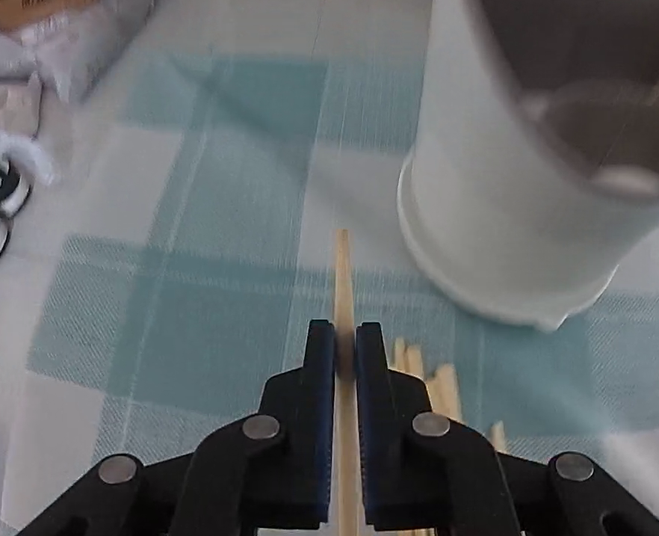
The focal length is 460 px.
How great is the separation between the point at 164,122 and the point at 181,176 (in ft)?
0.145

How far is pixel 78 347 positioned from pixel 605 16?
263 mm

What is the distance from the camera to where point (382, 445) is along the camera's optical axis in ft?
0.255

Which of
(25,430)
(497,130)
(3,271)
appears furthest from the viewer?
(3,271)

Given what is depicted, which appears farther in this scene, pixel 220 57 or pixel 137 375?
pixel 220 57

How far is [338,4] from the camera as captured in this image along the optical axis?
987 millimetres

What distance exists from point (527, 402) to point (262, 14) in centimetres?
104.0

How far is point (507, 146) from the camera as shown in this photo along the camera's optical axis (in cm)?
12.5

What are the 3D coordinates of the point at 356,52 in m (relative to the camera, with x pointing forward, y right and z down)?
(0.902, 0.057, -0.455)

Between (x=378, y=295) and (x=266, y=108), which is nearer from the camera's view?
(x=378, y=295)

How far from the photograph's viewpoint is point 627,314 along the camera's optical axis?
0.208 metres

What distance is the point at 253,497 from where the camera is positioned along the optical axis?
7.0 centimetres

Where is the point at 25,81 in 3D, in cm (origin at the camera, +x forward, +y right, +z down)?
(79.1, -67.7, -39.0)

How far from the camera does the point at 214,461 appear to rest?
72mm

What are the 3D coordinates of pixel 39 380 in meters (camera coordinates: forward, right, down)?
(0.183, -0.136, 0.056)

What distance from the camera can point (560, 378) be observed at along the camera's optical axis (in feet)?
0.634

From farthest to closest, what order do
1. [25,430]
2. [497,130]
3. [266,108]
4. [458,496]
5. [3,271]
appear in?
[3,271]
[266,108]
[25,430]
[497,130]
[458,496]

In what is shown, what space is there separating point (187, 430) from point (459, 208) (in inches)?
5.58

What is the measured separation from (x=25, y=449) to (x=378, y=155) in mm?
237

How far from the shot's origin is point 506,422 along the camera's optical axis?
0.185m

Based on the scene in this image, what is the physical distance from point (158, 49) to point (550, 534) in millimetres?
1073

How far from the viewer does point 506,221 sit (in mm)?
151

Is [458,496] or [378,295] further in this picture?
[378,295]
